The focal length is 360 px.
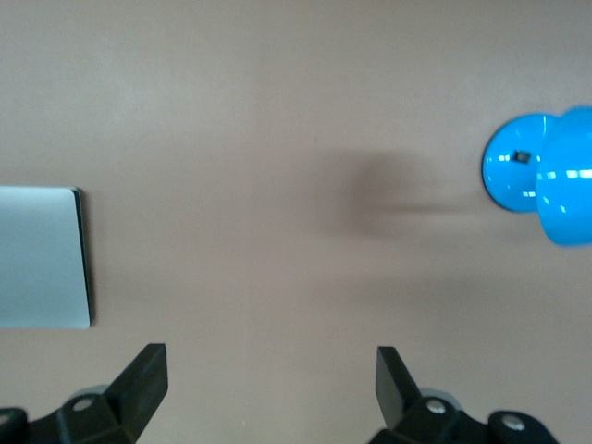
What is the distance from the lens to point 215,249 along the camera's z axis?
0.524 m

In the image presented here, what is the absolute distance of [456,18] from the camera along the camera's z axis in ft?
1.552

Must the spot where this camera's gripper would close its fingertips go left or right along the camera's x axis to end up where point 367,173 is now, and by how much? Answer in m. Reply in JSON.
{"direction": "right", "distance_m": 0.110}

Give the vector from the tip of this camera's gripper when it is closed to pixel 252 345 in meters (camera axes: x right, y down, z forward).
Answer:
(-0.060, 0.130, 0.392)

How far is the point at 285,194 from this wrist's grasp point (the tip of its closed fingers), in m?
0.363

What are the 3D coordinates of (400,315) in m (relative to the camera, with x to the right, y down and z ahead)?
(0.159, 0.143, 0.554)

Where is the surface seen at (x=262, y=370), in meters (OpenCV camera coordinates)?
(-0.057, 0.233, 0.565)

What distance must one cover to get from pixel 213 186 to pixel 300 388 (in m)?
0.347

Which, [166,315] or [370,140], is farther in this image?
[166,315]

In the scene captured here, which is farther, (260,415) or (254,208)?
(260,415)

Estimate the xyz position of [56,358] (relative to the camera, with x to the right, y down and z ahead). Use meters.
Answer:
(-0.374, 0.209, 0.550)

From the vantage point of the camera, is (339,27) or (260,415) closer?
(339,27)

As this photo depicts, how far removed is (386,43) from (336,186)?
201 millimetres

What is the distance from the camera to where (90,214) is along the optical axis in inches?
20.00

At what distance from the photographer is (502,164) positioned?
1.632ft

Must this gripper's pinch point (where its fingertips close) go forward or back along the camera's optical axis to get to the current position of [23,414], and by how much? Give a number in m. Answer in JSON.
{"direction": "back", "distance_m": 0.055}

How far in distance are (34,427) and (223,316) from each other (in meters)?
0.453

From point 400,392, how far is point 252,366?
49.2 cm

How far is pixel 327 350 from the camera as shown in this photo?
562mm

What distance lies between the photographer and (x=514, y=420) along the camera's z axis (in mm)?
95

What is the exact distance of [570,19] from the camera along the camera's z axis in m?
0.478

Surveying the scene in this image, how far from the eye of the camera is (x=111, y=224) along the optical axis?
1.679 ft

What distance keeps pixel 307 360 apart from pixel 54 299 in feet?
1.284

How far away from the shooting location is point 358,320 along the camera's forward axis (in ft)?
1.815

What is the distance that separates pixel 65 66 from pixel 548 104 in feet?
2.172
